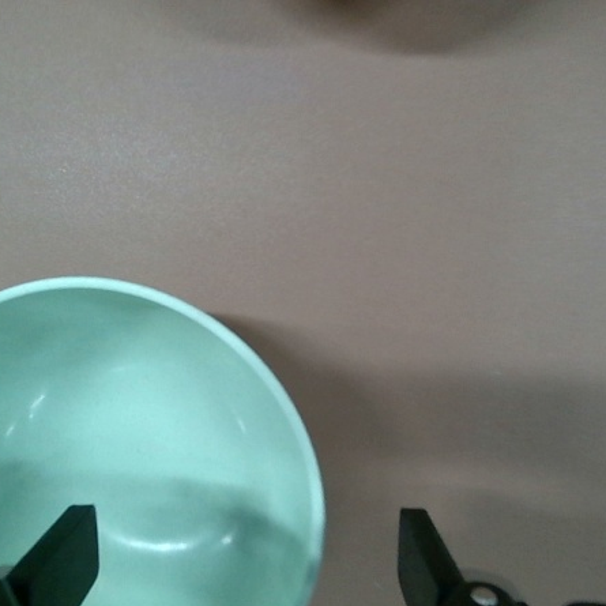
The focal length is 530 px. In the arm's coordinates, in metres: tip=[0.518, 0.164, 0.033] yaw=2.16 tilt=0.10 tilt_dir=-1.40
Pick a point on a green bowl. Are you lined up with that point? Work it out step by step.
Green bowl: at (68, 391)
Spot straight below the gripper: (263, 492)
Offset right in the image ≈ -0.073 m
Offset up in the image ≈ 0.034 m
Image right, in the arm's axes = (cos(yaw), sin(yaw)) = (cos(2.16), sin(2.16)) = (-0.556, 0.831)
Image up, in the arm's axes = (-sin(yaw), cos(yaw)) = (-0.831, -0.556)
Move = offset right × image right + offset up × image up = -0.073 × (-0.556, 0.831) + 0.034 × (-0.831, -0.556) = (0.012, -0.080) m
New position = tip + move = (0.518, 0.164) + (0.012, -0.080) = (0.530, 0.084) m
Length of the move = √(0.012² + (-0.080)²) = 0.081 m
Lined up (within 0.02 m)? 0.081 ≥ 0.02, so no
